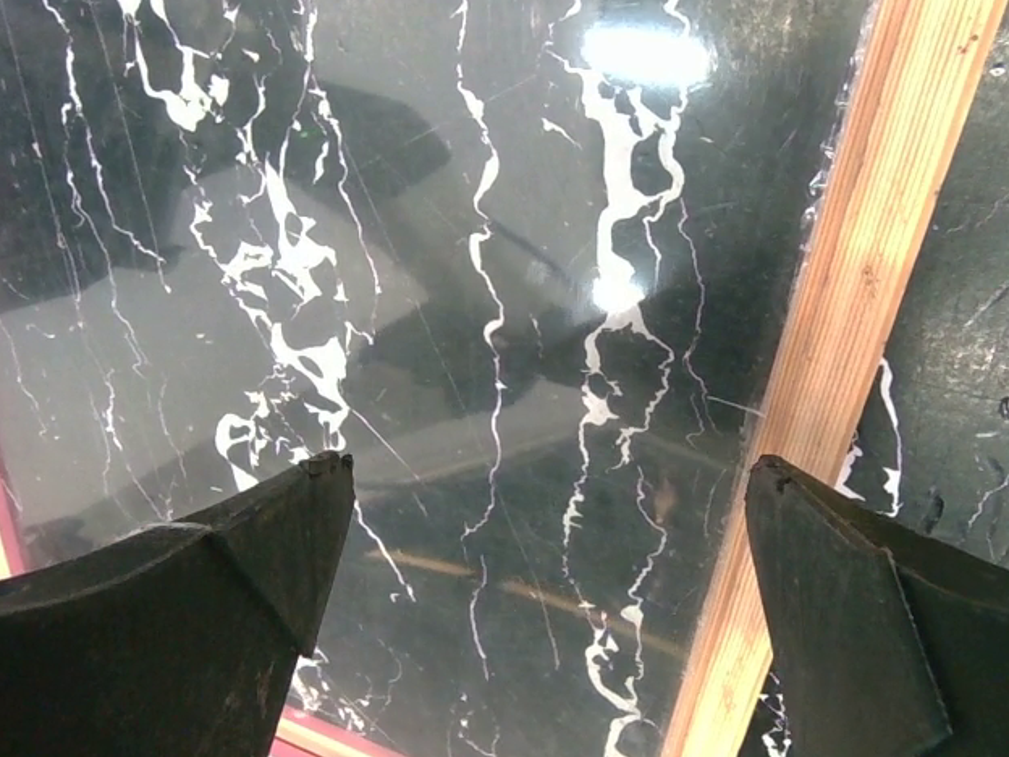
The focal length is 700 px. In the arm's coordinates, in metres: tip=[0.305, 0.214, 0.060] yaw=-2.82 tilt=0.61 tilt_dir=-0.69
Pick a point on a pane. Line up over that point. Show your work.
Pane: at (390, 225)
Where the gripper would land: (607, 392)
Gap right in the picture ≈ -0.062 m
Gap up in the picture ≈ 0.042 m
Picture right, in the arm's axes = (cos(yaw), sin(yaw)) = (cos(-2.82), sin(-2.82)) = (-0.949, -0.316)
Picture up, in the arm's axes = (-sin(yaw), cos(yaw)) = (0.316, -0.949)
Move = gap right × picture right + gap up × picture up = -0.062 × (-0.949, -0.316) + 0.042 × (0.316, -0.949) = (0.072, -0.020) m
Target = tip + move = (0.305, 0.214) + (0.072, -0.020) = (0.377, 0.194) m
Distance to move = √(0.072² + (-0.020)²) = 0.075 m
Already lined up (within 0.02 m)? 0.075 ≥ 0.02, so no
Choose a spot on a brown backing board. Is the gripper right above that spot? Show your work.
Brown backing board: at (933, 34)
Where the gripper would land: (607, 392)
Gap right in the picture ≈ 0.066 m
Gap up in the picture ≈ 0.084 m
Picture right, in the arm's axes = (cos(yaw), sin(yaw)) = (cos(-2.82), sin(-2.82)) = (-0.949, -0.316)
Picture up, in the arm's axes = (-sin(yaw), cos(yaw)) = (0.316, -0.949)
Move = gap right × picture right + gap up × picture up = 0.066 × (-0.949, -0.316) + 0.084 × (0.316, -0.949) = (-0.036, -0.101) m
Target = tip + move = (0.305, 0.214) + (-0.036, -0.101) = (0.269, 0.113) m
Distance to move = √((-0.036)² + (-0.101)²) = 0.107 m
Lined up (within 0.02 m)? 0.107 ≥ 0.02, so no
